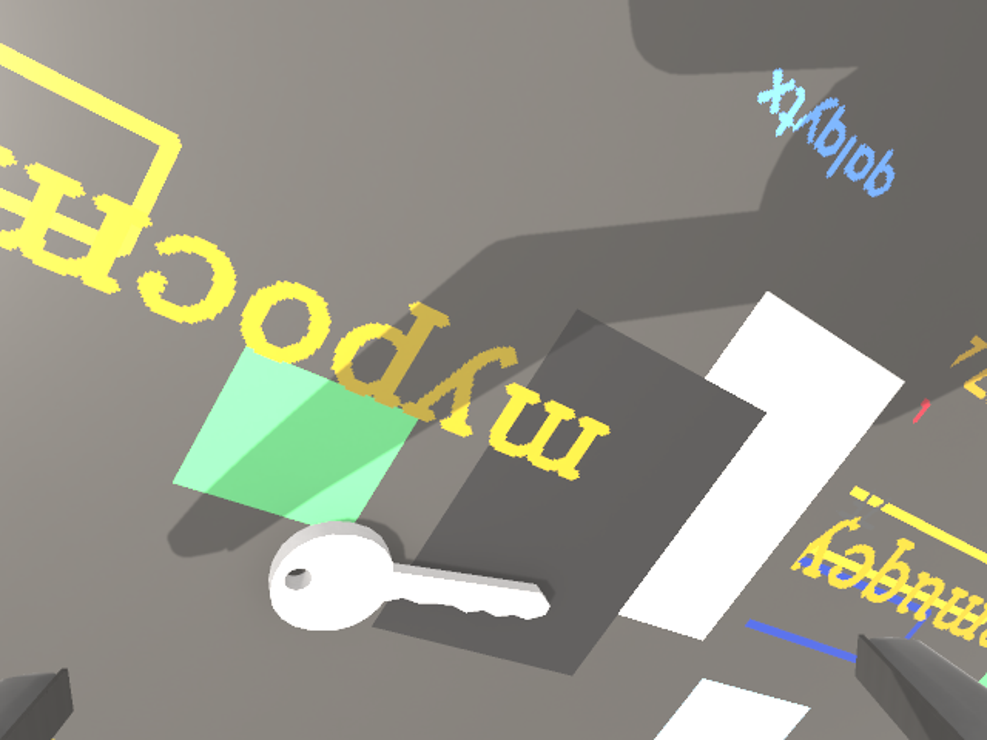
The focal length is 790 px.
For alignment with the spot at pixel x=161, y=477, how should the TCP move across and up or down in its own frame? Shift 41mm to the left and 17mm up.
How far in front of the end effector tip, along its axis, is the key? Around 31mm to go.
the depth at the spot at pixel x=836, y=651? Maybe 174mm.
